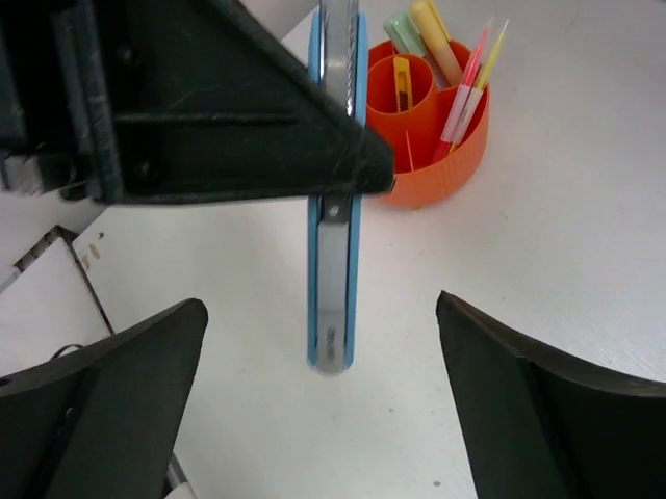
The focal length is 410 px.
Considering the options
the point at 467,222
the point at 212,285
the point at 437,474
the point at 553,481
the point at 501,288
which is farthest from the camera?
the point at 212,285

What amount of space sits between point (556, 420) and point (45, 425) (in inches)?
3.42

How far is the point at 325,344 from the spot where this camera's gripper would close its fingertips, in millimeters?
22

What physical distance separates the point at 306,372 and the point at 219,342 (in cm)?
11.2

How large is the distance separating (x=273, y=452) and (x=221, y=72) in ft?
1.260

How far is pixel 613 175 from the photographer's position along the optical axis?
0.380 meters

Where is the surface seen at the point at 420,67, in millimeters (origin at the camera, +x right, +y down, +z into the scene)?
(73, -158, 349)

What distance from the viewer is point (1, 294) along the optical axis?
60.1 cm

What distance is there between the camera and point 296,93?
121mm

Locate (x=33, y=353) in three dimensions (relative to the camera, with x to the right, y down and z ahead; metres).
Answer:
(-0.403, 0.136, 0.544)

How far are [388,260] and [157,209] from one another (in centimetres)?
32.8

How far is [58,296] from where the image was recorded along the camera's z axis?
560 millimetres

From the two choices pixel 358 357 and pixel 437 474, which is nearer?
pixel 437 474

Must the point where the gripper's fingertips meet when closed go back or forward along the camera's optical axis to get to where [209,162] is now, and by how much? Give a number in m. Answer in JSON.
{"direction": "back", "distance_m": 0.025}

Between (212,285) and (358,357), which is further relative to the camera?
(212,285)

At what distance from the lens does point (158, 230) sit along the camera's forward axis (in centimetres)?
54.2

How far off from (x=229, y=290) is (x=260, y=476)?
199mm

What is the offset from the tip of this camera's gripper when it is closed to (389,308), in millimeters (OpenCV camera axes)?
(60, 36, 262)

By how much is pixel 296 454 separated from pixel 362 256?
208 mm

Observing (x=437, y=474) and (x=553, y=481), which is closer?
(x=553, y=481)

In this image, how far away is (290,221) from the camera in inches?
18.86

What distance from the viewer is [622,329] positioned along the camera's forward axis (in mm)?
342

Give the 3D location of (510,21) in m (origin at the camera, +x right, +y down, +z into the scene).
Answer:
(0.201, -0.265, 0.465)

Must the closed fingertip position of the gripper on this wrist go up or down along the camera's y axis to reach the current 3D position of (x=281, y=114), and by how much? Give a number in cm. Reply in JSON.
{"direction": "up", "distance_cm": 6.0}

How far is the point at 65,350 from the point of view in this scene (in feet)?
1.733

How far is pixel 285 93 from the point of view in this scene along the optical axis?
4.75 inches

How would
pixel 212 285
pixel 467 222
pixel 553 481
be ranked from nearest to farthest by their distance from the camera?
1. pixel 553 481
2. pixel 467 222
3. pixel 212 285
